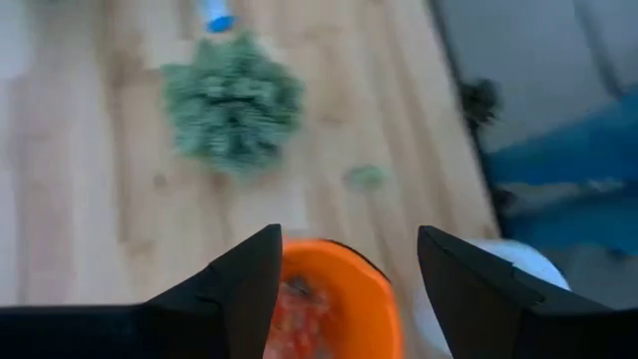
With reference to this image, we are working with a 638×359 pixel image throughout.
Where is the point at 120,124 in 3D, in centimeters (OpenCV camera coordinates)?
(-25.0, -7.3, 39.7)

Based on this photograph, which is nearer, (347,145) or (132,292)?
(132,292)

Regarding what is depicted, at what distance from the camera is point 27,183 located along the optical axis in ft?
1.18

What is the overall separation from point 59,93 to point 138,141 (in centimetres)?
11.1

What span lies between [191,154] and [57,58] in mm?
254

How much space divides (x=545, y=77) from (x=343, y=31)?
69.37 inches

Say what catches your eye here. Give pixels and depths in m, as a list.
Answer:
- orange bowl (334, 298): 0.353 m

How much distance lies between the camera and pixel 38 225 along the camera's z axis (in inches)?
13.83

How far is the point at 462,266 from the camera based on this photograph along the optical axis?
7.8 centimetres

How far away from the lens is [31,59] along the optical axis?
39.4 cm

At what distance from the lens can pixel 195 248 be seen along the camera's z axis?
38.0cm

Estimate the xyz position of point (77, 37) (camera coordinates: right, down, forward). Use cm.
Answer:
(-31.6, -18.8, 41.2)

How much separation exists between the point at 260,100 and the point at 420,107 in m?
0.29

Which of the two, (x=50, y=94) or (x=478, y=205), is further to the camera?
(x=478, y=205)

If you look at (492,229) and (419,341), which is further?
(492,229)

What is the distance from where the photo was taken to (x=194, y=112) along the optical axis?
0.988ft

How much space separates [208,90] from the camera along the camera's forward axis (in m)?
0.30

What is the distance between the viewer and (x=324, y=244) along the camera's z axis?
0.28 m
